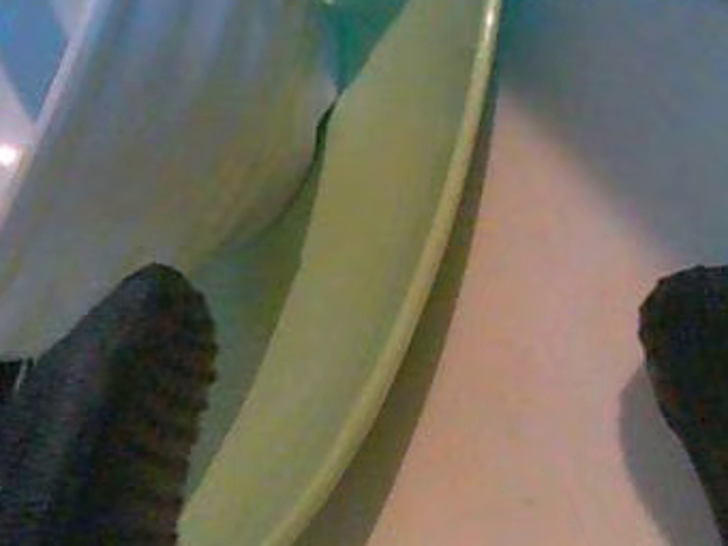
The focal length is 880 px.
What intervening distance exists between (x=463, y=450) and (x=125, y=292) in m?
0.06

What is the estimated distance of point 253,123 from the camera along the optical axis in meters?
0.16

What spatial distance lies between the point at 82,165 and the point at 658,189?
83 millimetres

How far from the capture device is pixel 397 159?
0.16 meters

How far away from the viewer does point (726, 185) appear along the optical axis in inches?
4.17

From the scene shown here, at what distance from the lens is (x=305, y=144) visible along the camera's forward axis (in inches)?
7.05

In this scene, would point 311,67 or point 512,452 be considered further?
point 311,67

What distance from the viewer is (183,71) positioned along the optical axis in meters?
0.14

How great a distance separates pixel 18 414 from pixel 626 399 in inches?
2.82

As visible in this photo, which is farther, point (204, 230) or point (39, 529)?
point (204, 230)

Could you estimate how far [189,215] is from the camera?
15.6cm

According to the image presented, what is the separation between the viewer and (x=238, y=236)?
0.605ft

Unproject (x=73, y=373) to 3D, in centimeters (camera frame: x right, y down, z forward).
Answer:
(-2.6, 0.9, 7.8)

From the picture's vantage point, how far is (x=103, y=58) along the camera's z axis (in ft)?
0.40

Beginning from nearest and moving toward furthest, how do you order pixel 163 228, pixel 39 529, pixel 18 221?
pixel 39 529
pixel 18 221
pixel 163 228

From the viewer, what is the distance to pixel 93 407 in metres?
0.07

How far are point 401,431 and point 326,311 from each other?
0.03 meters

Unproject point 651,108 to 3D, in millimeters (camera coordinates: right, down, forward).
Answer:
(40, -23, 119)

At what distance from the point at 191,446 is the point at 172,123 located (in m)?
0.06

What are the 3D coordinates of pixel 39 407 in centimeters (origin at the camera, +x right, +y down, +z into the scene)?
(-2.7, 1.1, 7.4)

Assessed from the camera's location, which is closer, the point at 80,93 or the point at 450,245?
the point at 80,93

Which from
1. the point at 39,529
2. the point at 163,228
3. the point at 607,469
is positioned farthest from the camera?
the point at 163,228

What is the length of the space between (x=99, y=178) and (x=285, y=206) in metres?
0.06
